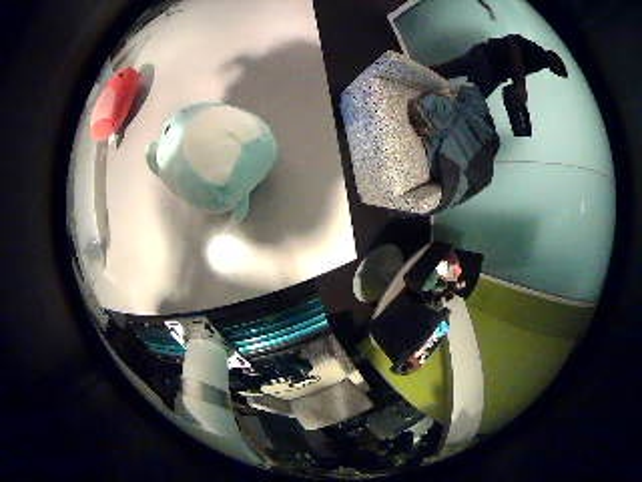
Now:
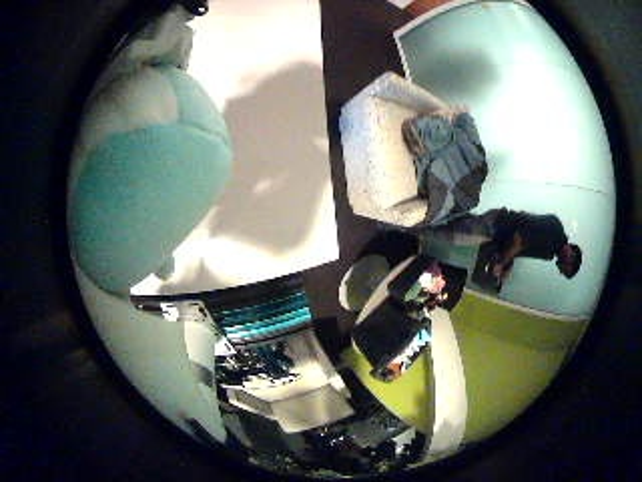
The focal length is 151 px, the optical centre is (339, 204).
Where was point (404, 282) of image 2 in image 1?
[420, 272]
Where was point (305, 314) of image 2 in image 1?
[322, 320]
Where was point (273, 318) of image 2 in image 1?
[288, 328]
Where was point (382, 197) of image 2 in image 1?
[394, 184]
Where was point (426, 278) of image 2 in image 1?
[442, 266]
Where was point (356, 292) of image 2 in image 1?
[370, 284]
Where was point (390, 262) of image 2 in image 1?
[404, 251]
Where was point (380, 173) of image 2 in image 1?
[389, 159]
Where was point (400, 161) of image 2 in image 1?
[409, 145]
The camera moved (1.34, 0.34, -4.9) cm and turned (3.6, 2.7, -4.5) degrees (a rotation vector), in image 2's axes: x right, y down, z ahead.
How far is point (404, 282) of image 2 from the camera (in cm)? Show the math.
Same point in image 1: (420, 272)
Lens distortion: too large to triangulate
Depth ≈ 78.2 cm
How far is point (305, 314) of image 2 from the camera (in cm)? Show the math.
Same point in image 1: (322, 320)
Lens distortion: too large to triangulate
Depth ≈ 32.9 cm
